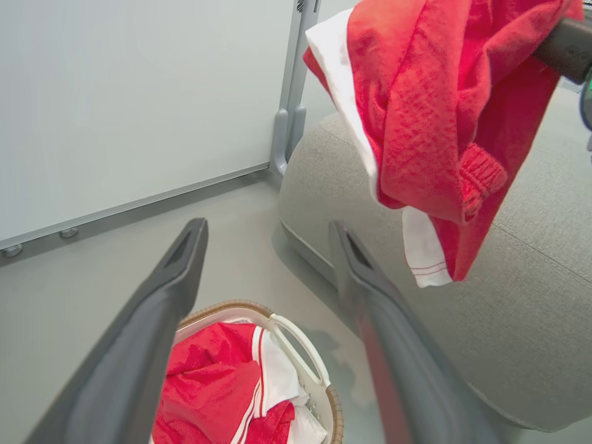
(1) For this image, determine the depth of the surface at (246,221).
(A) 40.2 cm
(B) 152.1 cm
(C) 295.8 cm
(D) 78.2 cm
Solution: (D) 78.2 cm
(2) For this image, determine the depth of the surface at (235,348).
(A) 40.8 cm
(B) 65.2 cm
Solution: (A) 40.8 cm
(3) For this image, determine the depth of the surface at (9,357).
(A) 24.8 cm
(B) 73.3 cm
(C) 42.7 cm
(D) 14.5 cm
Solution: (C) 42.7 cm
